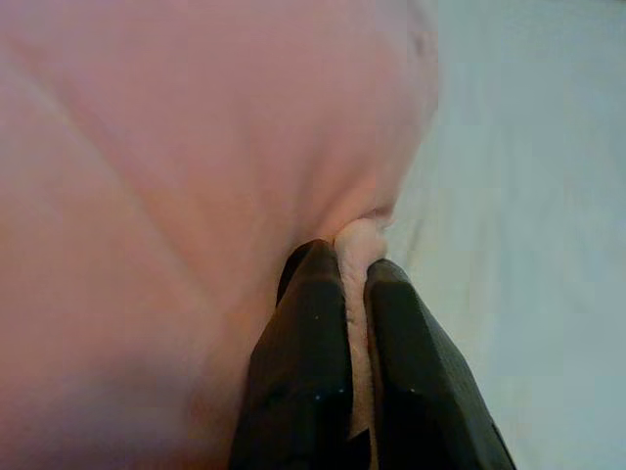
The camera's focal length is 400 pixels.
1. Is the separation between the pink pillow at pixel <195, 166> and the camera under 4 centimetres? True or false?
False.
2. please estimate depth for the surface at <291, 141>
About 9.1 centimetres.
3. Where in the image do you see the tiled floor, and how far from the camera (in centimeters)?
Can't see any tiled floor.
